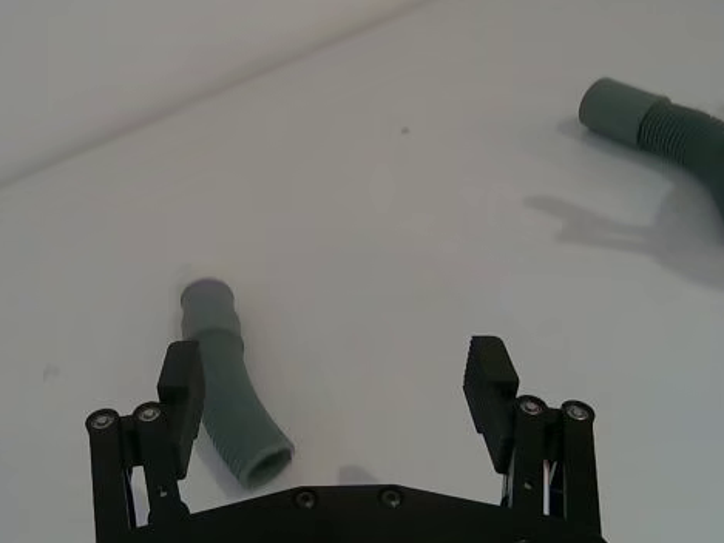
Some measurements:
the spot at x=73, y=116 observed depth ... 39.9cm.
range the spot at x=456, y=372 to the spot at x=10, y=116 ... 32.1cm.
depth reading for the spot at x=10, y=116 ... 37.4cm.
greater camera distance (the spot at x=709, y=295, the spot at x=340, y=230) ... The spot at x=340, y=230.
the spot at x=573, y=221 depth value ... 34.0cm.
